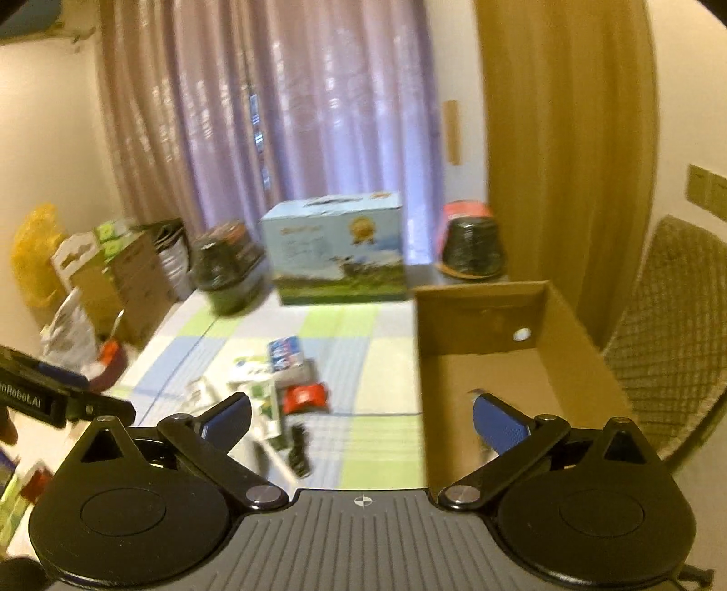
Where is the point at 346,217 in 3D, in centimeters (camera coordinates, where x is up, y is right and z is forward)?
(17.6, -3.0, 60.5)

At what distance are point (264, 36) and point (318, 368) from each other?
1531 mm

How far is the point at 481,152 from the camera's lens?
69.5cm

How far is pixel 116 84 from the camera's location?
120.4 cm

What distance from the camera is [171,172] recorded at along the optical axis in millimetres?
1478

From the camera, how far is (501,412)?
0.353ft

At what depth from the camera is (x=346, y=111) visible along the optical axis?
1.323 m

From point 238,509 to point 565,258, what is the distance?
928 millimetres

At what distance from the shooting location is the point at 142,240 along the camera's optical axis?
127.0 cm

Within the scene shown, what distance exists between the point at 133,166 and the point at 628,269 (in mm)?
2358

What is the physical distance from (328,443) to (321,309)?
1.090ft

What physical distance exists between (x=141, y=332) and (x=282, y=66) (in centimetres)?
132.3

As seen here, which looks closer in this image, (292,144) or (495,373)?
(495,373)

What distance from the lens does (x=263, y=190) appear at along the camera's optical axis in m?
1.526

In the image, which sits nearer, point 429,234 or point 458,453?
point 458,453

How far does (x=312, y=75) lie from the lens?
4.121 feet

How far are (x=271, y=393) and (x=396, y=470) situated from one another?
0.701 ft

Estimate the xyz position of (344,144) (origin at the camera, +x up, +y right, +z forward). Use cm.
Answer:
(77.1, -8.5, 141.3)

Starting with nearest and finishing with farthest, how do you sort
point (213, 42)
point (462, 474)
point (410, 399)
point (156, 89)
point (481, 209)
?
point (462, 474) < point (410, 399) < point (481, 209) < point (213, 42) < point (156, 89)

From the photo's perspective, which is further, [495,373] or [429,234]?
[429,234]

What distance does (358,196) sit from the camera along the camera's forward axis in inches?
26.40

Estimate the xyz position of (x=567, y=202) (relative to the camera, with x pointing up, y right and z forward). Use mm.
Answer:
(274, 498, 693)

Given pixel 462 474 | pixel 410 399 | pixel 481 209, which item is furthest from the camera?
pixel 481 209
